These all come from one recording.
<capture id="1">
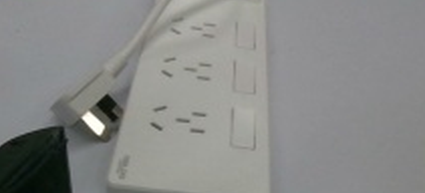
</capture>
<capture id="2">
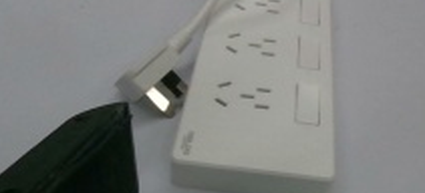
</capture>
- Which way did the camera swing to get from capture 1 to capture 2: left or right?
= left
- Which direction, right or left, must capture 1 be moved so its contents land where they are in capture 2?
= right
